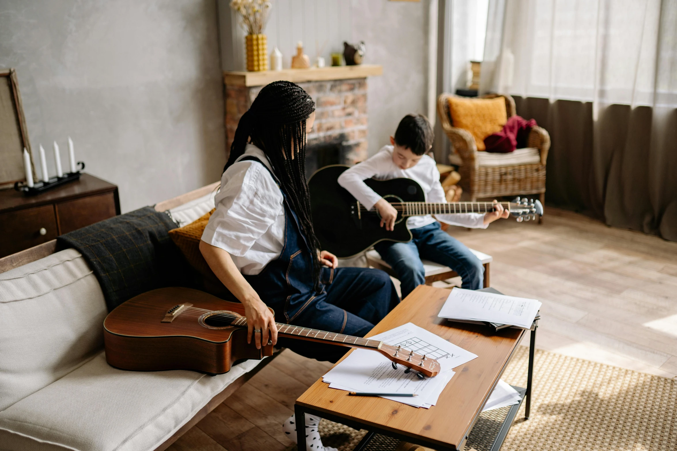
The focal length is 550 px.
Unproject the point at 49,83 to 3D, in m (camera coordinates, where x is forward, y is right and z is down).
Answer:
(2.69, -1.42, -0.70)

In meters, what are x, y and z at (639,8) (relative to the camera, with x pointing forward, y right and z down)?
(3.37, 1.86, -1.34)

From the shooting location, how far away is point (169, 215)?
190 centimetres

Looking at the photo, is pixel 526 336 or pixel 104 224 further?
pixel 526 336

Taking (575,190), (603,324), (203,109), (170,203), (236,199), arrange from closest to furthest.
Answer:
(236,199) → (170,203) → (603,324) → (203,109) → (575,190)

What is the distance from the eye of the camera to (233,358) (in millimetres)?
1467

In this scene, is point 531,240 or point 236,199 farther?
point 531,240

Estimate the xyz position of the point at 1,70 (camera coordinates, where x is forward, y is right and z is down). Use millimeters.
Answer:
(2445, -1510, -693)

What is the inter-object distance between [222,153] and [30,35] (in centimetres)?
123

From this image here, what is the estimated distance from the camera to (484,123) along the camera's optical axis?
3898 mm

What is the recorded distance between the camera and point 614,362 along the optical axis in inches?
84.0

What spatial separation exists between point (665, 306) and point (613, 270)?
45cm

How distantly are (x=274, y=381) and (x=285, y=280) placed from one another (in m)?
0.65

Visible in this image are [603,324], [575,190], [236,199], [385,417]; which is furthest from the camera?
[575,190]

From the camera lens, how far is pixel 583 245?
3.38 metres

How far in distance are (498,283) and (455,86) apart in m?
2.23

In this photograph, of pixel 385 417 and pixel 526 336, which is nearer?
pixel 385 417

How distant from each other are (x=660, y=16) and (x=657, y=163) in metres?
0.87

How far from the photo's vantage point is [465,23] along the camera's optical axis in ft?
14.5

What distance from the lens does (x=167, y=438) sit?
1349 millimetres

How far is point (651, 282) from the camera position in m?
2.83

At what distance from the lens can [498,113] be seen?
3.94 meters

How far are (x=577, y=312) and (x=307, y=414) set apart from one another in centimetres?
165
